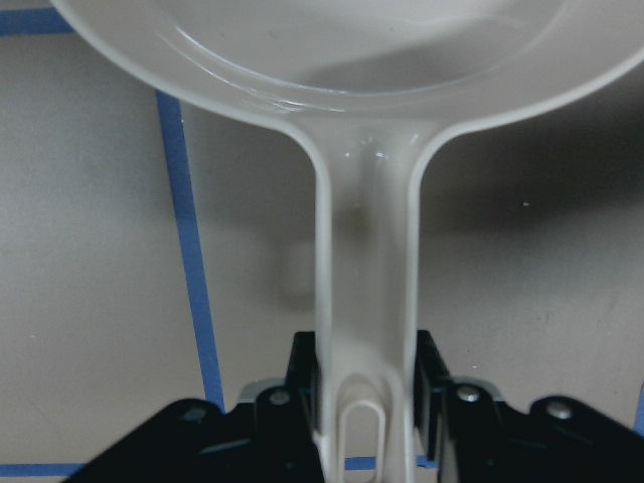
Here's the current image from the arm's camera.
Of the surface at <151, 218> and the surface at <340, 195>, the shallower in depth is the surface at <340, 195>.
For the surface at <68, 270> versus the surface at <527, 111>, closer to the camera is the surface at <527, 111>.
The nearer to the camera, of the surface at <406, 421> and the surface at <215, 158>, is the surface at <406, 421>.
